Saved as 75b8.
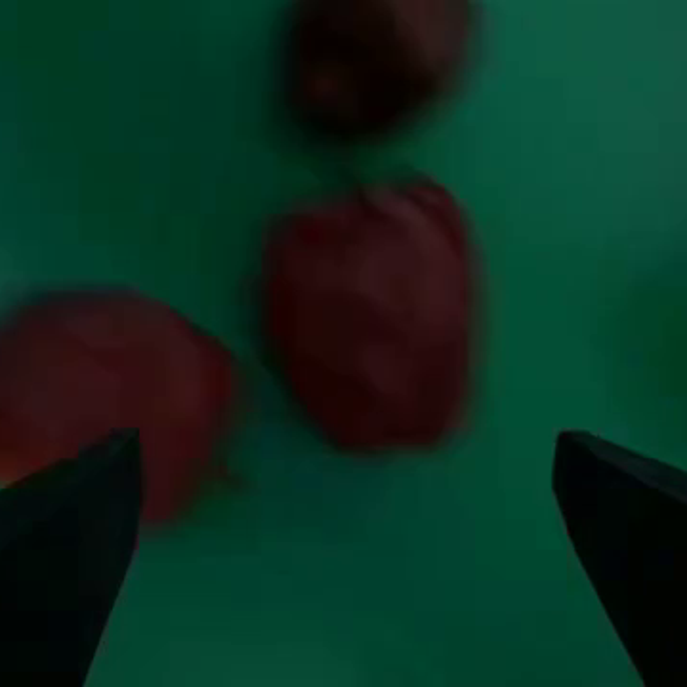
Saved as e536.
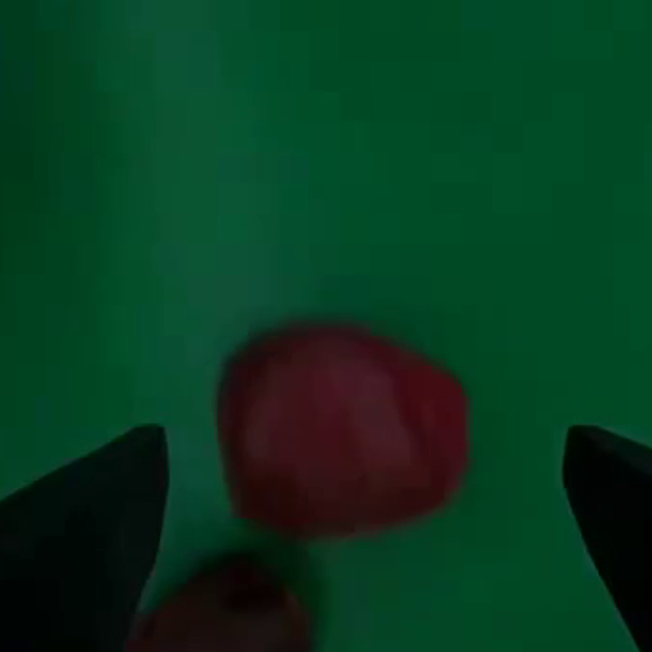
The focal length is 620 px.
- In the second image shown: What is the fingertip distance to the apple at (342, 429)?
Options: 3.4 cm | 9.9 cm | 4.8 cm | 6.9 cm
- 9.9 cm
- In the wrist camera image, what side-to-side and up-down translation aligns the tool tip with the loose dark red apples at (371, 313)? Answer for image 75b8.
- Right 1.0 cm, up 0.4 cm
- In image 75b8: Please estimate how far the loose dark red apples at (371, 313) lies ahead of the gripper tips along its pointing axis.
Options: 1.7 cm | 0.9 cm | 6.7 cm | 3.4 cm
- 6.7 cm
